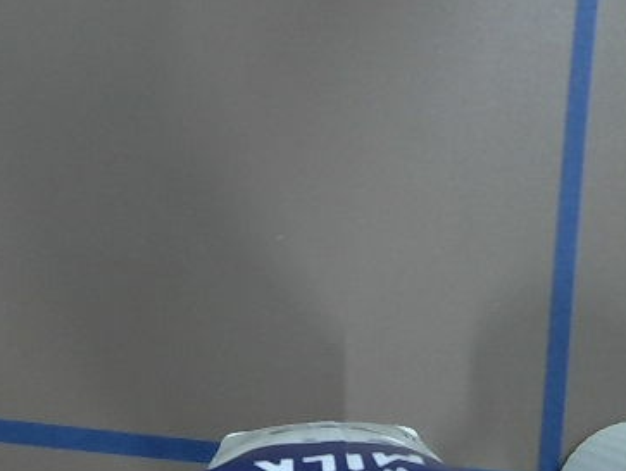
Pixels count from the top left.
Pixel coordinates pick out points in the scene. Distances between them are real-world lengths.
How far would I have to move to get from the spot at column 335, row 452 to the spot at column 21, row 42 in a straight line? -> 24.5 cm
Please report the distance between the lens and the spot at column 559, row 406. -> 35.9 cm
Give me the depth of the spot at column 395, row 342. -> 35.6 cm
How much distance separates the camera from the spot at column 121, row 99? -> 35.9 cm
What distance separates the spot at column 7, row 56 from the camera? -> 35.7 cm
Which one's further back, the spot at column 335, row 452 or the spot at column 402, row 425? -> the spot at column 402, row 425
Camera-to-spot at column 21, row 42 range? -> 35.9 cm
